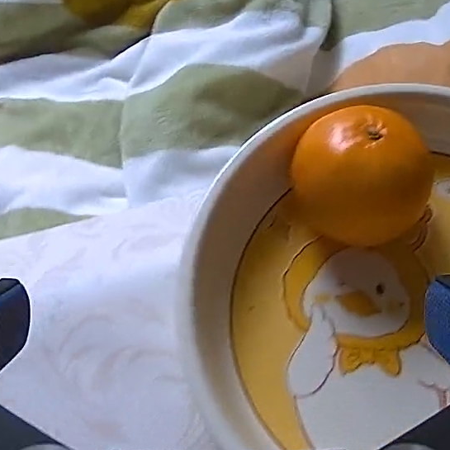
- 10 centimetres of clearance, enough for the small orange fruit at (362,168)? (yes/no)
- Yes.
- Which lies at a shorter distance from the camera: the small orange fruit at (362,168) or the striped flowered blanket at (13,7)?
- It looks like the small orange fruit is nearer.
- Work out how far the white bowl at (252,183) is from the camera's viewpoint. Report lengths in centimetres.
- Its depth is about 24.7 centimetres.
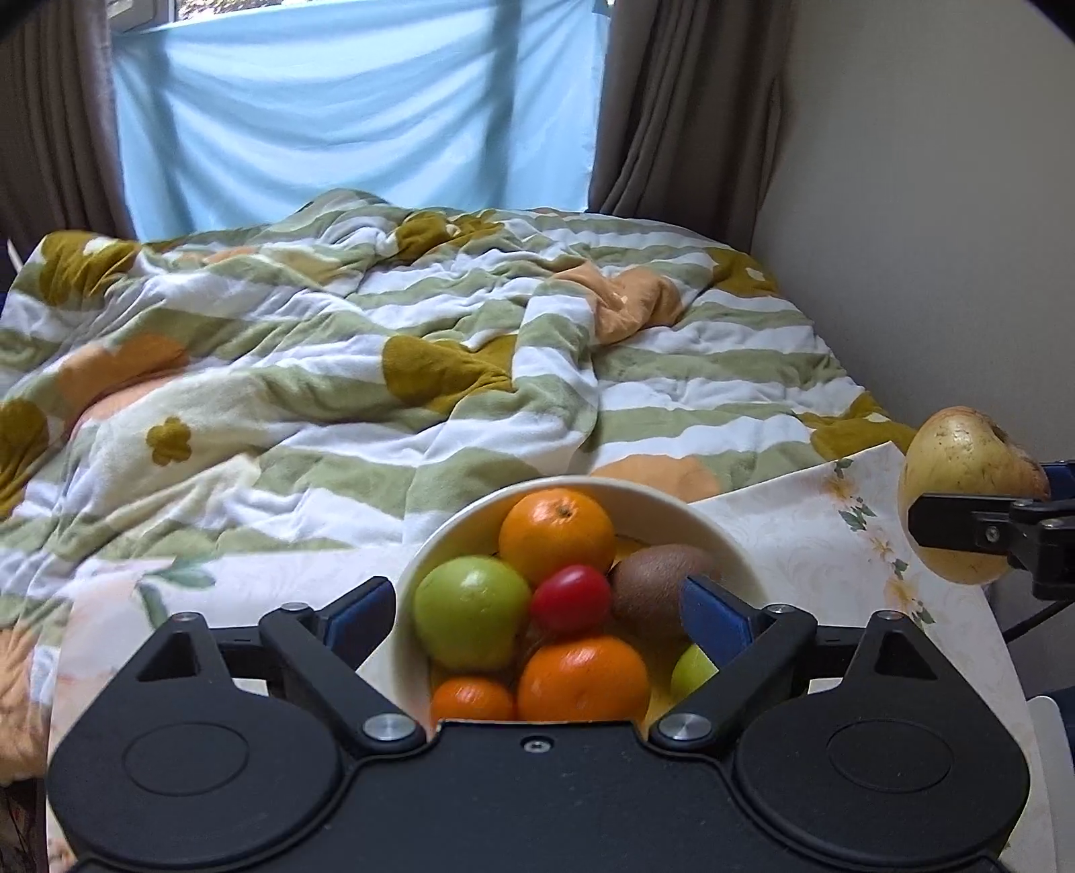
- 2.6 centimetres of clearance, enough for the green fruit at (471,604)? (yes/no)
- No.
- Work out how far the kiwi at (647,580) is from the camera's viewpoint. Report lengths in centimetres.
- Its depth is about 22.4 centimetres.
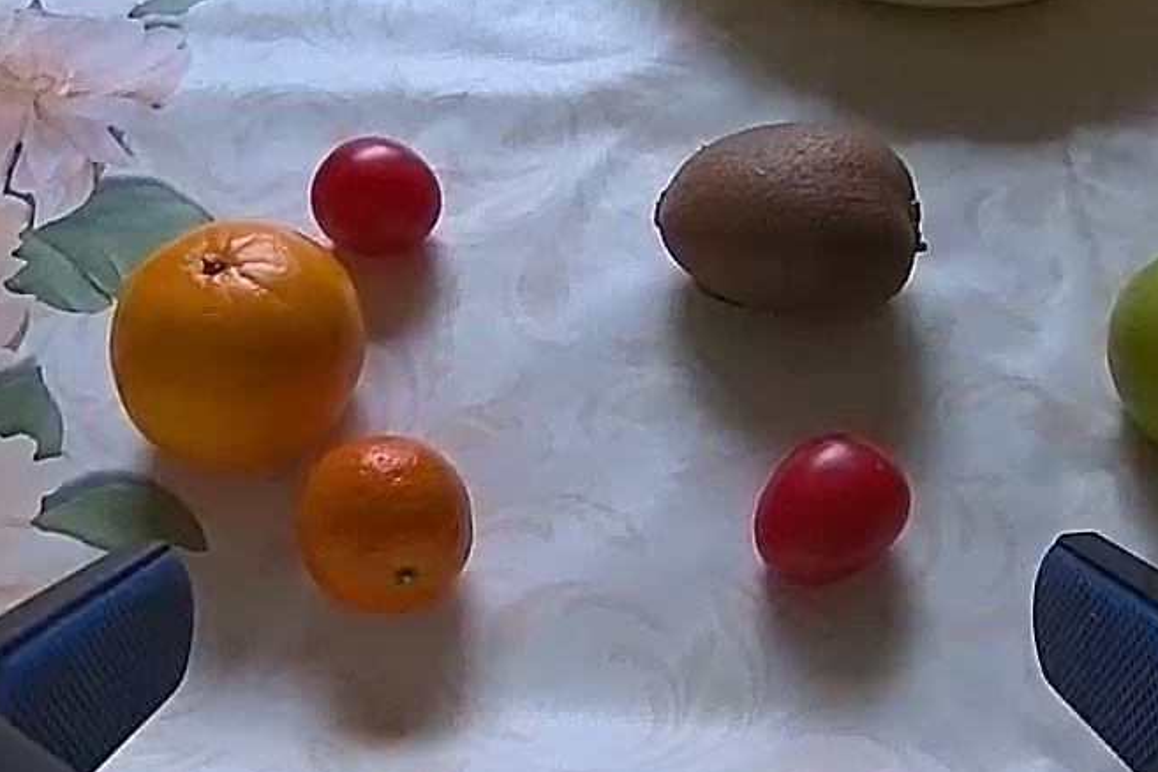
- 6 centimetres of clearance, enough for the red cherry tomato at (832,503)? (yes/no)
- Yes.
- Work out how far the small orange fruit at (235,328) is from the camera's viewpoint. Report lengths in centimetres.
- Its depth is about 26.1 centimetres.
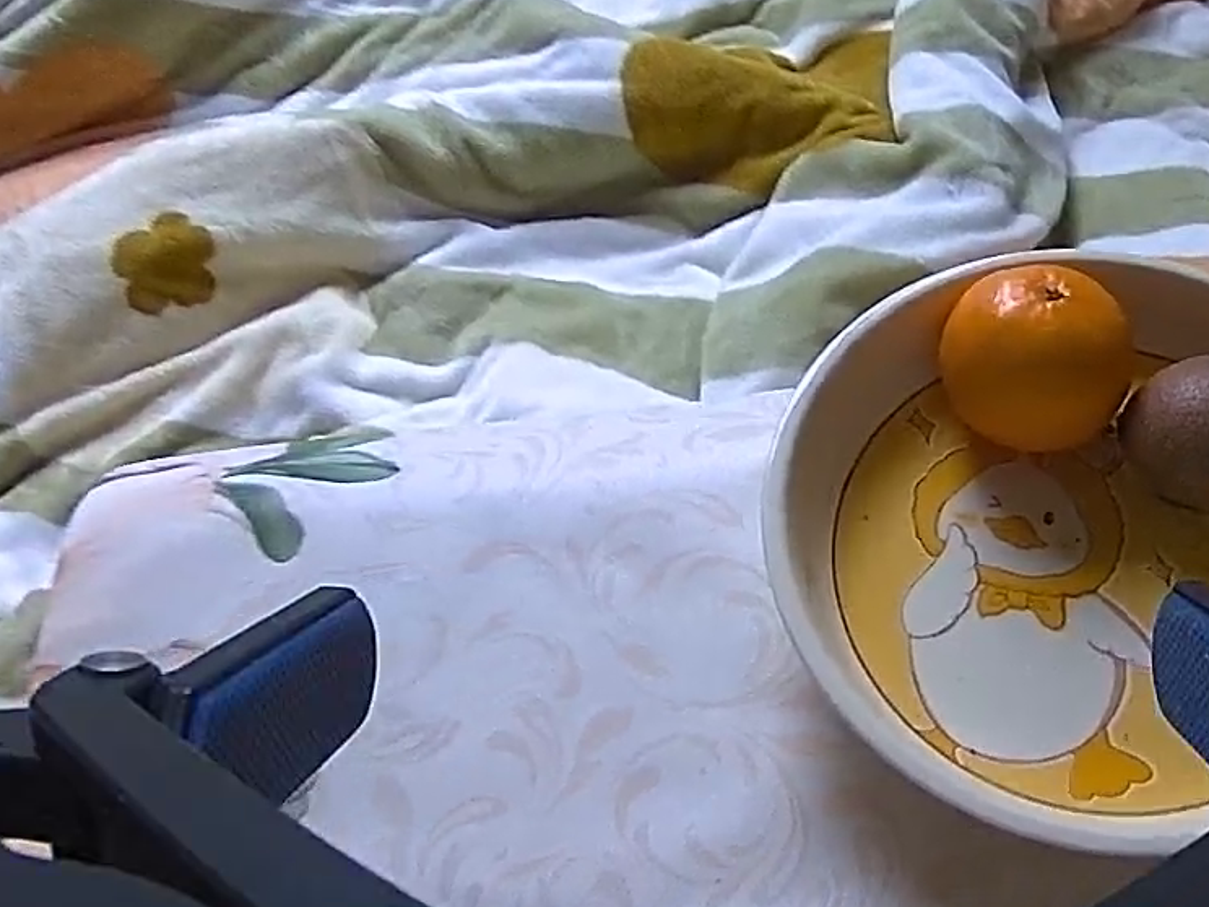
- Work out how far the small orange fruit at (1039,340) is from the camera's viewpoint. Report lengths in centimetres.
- Its depth is about 33.0 centimetres.
